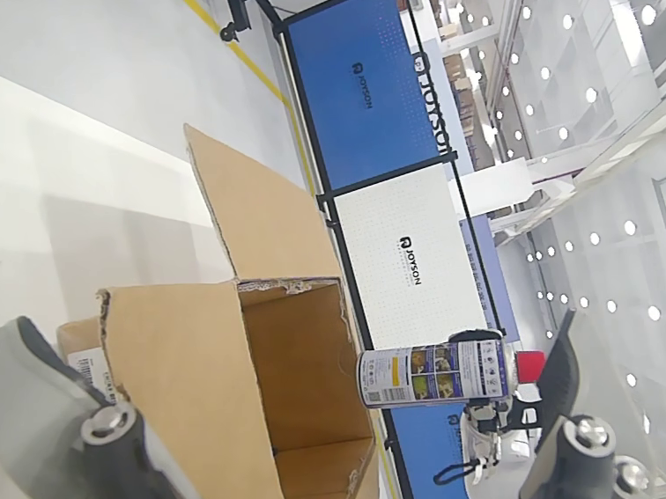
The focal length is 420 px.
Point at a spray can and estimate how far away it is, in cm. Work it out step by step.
Location: (430, 376)
Endpoints: (450, 342), (454, 402)
Size in the image = sqrt((454 - 450)^2 + (402 - 342)^2) = 60 px
Real size ≈ 6.2 cm
Depth = focal length * real size / size in the image = 420 * 6.2 / 60 = 43.4 cm
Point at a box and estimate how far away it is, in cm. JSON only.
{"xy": [192, 371], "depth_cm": 22.1}
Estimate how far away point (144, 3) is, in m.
1.722
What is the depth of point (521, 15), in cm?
570.1
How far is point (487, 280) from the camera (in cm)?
331.5
